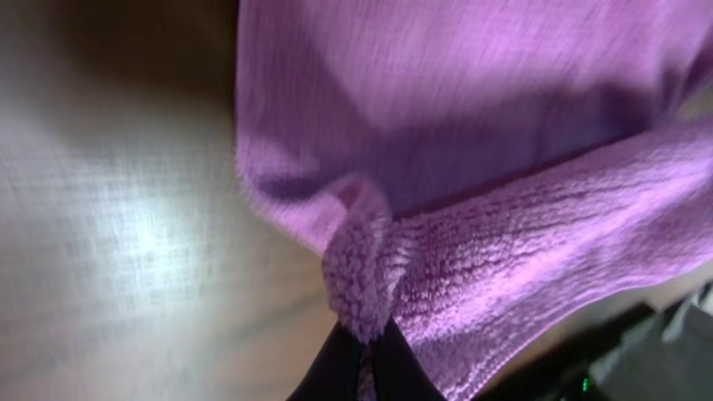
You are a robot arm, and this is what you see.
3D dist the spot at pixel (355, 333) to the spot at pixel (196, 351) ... 10.0 centimetres
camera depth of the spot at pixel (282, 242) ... 14.1 centimetres
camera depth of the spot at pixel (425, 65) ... 12.9 centimetres
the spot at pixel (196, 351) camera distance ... 14.7 centimetres
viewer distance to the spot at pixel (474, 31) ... 13.1 centimetres
